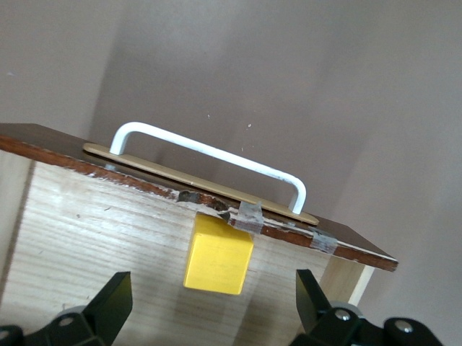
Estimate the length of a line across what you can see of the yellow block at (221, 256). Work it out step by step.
Physical size ≈ 4.9 cm
Endpoints: (189, 249), (248, 262)
Size in the image = √((248 - 189)² + (262 - 249)²) = 60 px
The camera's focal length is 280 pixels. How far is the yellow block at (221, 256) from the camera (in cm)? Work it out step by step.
Distance = focal length · physical size / size in the image = 280 · 4.9 / 60 = 22.9 cm
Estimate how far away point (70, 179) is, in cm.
24.9
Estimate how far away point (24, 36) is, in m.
0.320
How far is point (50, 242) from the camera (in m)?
0.257
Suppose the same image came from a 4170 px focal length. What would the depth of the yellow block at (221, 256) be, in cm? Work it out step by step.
Distance = focal length · physical size / size in the image = 4170 · 4.9 / 60 = 340.6 cm
